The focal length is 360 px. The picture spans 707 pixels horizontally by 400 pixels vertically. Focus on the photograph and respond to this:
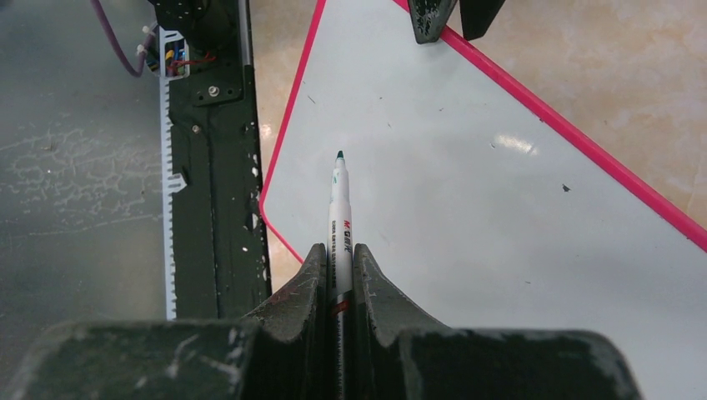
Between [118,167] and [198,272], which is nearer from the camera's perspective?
[198,272]

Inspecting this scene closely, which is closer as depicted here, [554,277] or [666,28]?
[554,277]

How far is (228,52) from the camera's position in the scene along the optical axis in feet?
1.546

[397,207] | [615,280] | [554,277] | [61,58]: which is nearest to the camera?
[615,280]

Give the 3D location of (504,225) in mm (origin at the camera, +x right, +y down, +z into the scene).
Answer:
(90, 14, 214)

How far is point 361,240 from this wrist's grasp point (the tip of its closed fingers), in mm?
168

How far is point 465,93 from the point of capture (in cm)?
20.0

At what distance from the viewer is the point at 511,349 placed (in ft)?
0.106

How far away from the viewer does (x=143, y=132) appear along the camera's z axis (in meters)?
0.476

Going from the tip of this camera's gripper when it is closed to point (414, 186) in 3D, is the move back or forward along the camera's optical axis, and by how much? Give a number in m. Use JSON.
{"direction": "forward", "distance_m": 0.103}

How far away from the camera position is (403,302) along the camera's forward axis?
0.280 ft

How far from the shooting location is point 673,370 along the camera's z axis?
0.575ft

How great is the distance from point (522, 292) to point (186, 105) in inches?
17.73

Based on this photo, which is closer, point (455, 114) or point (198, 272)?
point (455, 114)

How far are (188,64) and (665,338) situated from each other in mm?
547

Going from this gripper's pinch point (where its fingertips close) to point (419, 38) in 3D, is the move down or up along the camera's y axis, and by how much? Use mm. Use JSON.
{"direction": "up", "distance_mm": 106}

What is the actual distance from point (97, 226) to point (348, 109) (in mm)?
400

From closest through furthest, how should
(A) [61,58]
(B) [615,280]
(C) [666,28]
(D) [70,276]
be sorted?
(B) [615,280], (C) [666,28], (D) [70,276], (A) [61,58]

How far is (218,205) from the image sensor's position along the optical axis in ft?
1.461

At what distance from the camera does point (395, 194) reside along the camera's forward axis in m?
0.267

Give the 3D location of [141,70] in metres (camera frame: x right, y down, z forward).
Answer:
(-0.294, -0.183, 0.494)

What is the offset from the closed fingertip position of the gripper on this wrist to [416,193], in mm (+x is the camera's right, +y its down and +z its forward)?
(48, -27, 105)

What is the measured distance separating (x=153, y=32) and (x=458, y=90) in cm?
48.6

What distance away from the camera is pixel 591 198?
6.94 inches

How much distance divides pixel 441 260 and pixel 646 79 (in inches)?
13.49

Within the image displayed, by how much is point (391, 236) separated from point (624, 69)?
1.130 ft

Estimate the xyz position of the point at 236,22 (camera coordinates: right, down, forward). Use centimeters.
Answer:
(-15.7, -24.0, 47.7)
